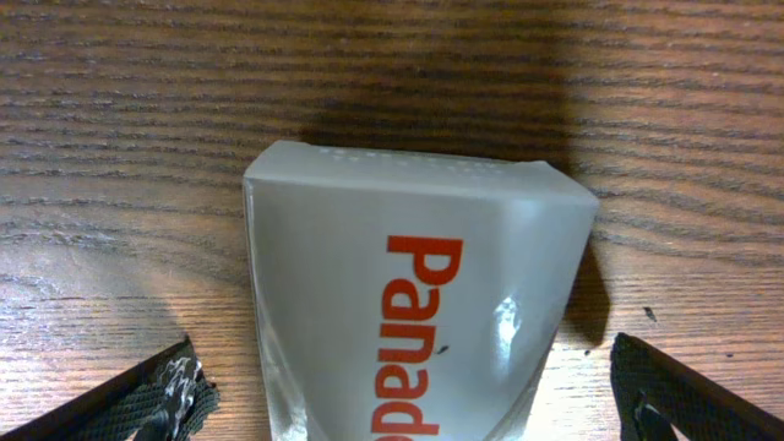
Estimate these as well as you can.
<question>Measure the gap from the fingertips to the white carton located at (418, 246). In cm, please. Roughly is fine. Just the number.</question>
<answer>5</answer>
